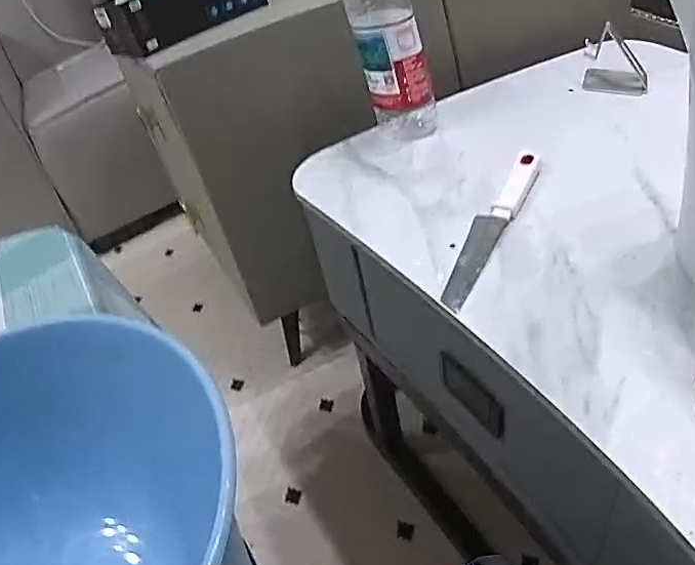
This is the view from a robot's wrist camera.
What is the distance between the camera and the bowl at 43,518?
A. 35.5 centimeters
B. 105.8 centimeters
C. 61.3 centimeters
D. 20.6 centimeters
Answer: D
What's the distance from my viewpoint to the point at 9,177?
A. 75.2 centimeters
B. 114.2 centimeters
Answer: B
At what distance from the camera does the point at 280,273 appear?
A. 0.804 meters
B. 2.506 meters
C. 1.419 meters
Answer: A
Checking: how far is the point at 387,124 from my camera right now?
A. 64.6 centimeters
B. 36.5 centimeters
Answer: A
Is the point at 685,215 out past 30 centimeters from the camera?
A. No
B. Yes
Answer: B
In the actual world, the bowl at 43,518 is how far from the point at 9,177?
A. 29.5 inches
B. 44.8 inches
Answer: B
